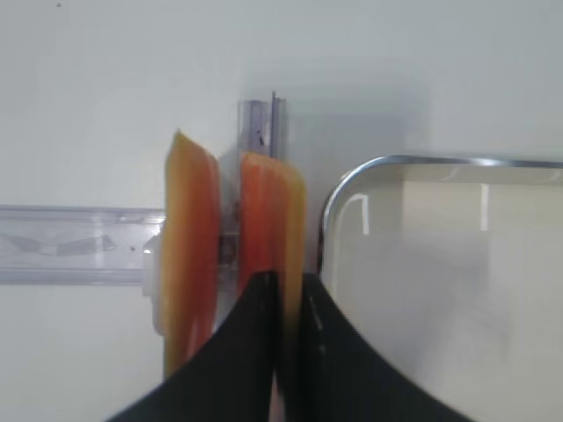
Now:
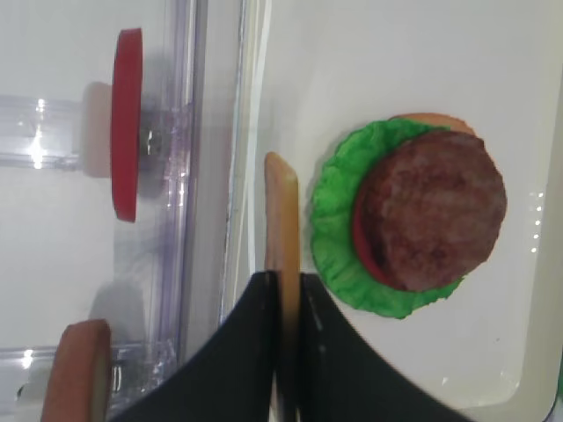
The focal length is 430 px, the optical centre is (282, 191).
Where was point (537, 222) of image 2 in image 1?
out of view
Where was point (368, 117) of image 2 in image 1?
out of view
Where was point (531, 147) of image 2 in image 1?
out of view
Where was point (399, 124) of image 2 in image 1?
out of view
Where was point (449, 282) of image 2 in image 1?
out of view
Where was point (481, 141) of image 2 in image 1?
out of view
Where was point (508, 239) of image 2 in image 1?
out of view
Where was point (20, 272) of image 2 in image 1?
out of view
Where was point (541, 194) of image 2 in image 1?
out of view
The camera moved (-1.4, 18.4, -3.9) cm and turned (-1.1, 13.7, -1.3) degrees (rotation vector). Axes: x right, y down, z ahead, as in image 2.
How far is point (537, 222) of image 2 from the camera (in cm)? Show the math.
Match in image 1: out of view, so can't triangulate
Estimated depth ≈ 31.2 cm
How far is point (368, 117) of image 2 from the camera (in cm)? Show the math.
Match in image 1: out of view, so can't triangulate
Estimated depth ≈ 26.8 cm
